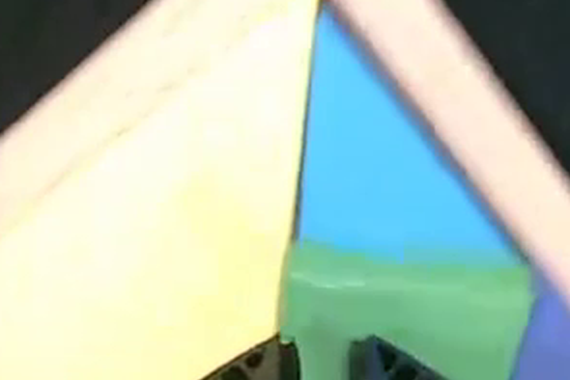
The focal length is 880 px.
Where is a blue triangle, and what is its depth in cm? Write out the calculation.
Location: (383, 195)
Endpoints: (298, 226), (426, 130)
Apparent size = sqrt((426 - 298)^2 + (226 - 130)^2) = 160 px
Physical size: about 2.6 cm
Depth = focal length * physical size / apparent size = 880 * 2.6 / 160 = 14.3 cm
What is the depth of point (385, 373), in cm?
12.7
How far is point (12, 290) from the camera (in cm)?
14.4
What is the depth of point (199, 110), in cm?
13.5
